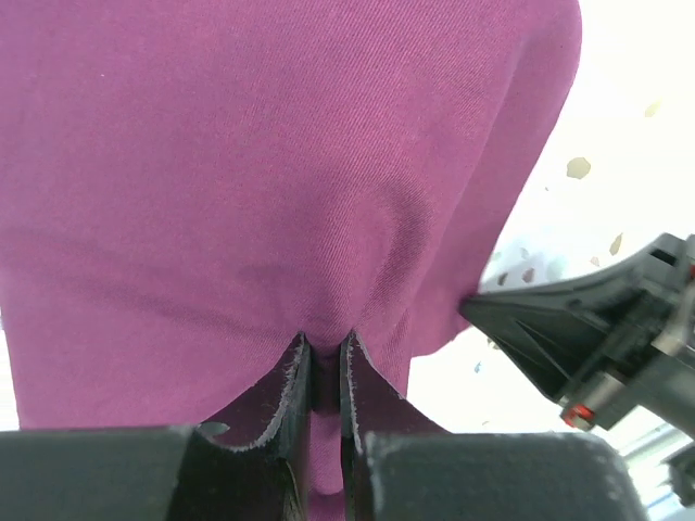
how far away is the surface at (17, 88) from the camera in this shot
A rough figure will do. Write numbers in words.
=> fifteen centimetres
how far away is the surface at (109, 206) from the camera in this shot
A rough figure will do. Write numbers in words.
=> sixteen centimetres
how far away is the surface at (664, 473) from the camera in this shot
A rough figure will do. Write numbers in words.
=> forty-one centimetres
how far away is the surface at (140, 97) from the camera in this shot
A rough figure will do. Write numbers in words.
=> fourteen centimetres
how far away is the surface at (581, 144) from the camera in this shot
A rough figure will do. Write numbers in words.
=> twenty-seven centimetres
